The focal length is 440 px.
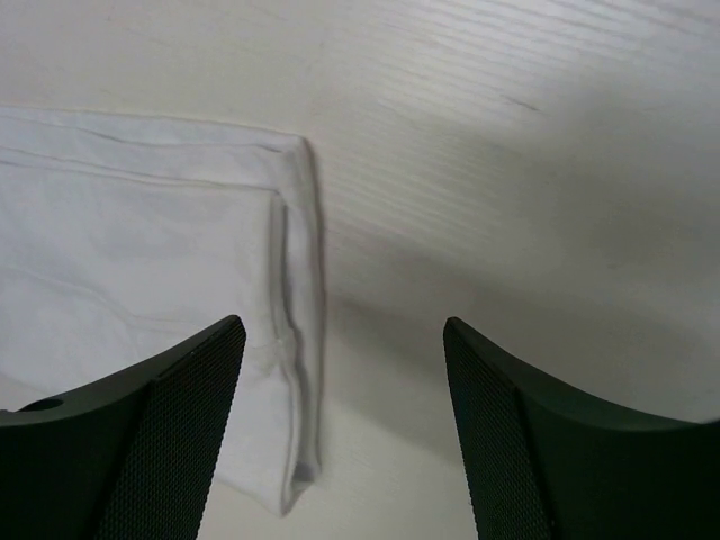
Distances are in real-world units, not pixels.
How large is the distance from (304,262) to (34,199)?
177 millimetres

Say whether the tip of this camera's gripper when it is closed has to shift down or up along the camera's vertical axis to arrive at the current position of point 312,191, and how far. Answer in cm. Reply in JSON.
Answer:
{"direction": "up", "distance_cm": 5.0}

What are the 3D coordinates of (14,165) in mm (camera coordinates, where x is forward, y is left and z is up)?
(244, 194, 62)

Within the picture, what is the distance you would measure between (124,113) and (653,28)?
0.20 meters

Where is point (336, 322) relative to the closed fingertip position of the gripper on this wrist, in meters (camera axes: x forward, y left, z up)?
(0.044, 0.004, -0.003)

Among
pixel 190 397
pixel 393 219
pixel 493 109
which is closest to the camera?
pixel 190 397

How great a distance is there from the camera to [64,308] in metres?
0.28

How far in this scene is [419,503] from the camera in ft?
0.71

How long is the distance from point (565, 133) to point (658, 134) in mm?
24

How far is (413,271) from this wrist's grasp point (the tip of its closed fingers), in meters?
0.04

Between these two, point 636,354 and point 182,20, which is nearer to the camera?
point 636,354

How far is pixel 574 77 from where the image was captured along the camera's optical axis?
12.5 cm

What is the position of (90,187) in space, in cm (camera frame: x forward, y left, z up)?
(22.5, 13.9, 4.6)

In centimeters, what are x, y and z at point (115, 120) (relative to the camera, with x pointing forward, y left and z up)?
(20.1, 11.3, 7.2)

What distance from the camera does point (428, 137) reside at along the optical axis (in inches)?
5.81

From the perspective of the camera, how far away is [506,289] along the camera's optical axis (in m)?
0.16

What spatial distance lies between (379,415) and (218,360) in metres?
0.10

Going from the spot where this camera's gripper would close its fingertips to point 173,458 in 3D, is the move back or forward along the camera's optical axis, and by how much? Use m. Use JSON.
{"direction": "back", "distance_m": 0.054}

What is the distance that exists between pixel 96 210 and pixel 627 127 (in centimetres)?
24.0

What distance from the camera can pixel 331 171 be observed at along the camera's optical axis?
167 mm

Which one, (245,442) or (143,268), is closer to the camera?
(143,268)

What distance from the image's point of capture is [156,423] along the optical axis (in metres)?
0.09

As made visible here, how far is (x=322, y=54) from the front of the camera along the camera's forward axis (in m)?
0.15

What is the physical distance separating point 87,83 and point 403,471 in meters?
0.23

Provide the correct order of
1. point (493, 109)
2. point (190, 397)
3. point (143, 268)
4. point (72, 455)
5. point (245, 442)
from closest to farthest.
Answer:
point (72, 455)
point (190, 397)
point (493, 109)
point (143, 268)
point (245, 442)

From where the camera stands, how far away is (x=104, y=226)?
9.16 inches

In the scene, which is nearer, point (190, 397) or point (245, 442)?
point (190, 397)
